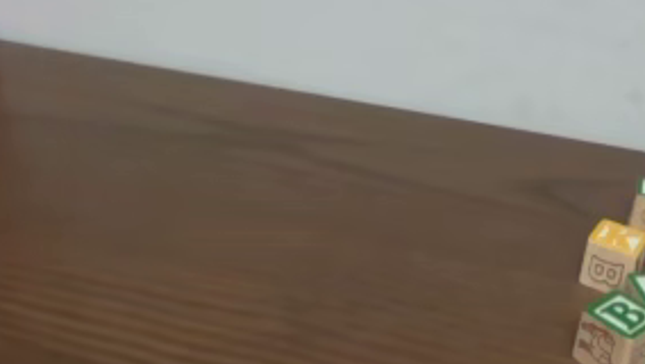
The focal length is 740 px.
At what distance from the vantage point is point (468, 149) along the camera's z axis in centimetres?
57.2

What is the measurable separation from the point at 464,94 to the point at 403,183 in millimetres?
138

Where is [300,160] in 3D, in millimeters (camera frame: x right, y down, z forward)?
(-13, -15, 549)

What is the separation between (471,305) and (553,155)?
218 millimetres

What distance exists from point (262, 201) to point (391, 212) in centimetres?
8.4

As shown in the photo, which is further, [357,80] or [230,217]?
[357,80]

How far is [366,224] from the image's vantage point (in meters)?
0.471

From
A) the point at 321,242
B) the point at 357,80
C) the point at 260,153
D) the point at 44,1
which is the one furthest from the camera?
the point at 44,1

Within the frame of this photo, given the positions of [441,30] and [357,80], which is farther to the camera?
[357,80]

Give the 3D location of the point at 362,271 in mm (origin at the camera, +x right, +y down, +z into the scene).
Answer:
(23, 51, 424)

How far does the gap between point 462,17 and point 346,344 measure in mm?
324

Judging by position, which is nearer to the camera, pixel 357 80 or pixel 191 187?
pixel 191 187

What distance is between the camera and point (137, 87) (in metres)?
0.663

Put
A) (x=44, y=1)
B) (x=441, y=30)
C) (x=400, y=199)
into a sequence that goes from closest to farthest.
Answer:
(x=400, y=199), (x=441, y=30), (x=44, y=1)

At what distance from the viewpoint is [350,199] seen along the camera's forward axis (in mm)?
498

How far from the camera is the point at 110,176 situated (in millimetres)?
523

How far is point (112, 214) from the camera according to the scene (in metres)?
0.478

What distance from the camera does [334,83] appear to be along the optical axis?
65.6 cm

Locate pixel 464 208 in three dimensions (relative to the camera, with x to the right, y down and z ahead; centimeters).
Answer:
(9.5, 1.7, 49.0)

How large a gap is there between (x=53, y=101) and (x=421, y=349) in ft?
1.293

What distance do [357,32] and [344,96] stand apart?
0.058 metres

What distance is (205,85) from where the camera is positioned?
67.5 centimetres

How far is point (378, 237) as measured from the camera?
1.500 ft
